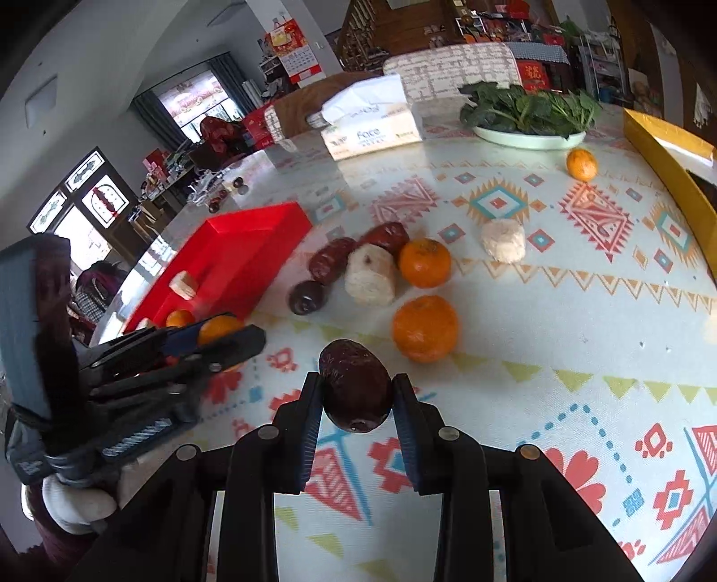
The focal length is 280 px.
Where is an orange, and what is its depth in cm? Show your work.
Pixel: (426, 328)
Edges: (394, 343), (457, 316)
Size in the image = sqrt((457 - 394)**2 + (343 - 316)**2) = 69 px
Physical size ~ 3.5 cm
Distance = focal length * physical size / size in the image = 280 * 3.5 / 69 = 14.2 cm
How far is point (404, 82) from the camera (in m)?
0.615
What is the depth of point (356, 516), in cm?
11.2
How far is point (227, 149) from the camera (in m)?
2.983
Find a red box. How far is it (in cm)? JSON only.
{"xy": [235, 255], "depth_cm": 32.6}
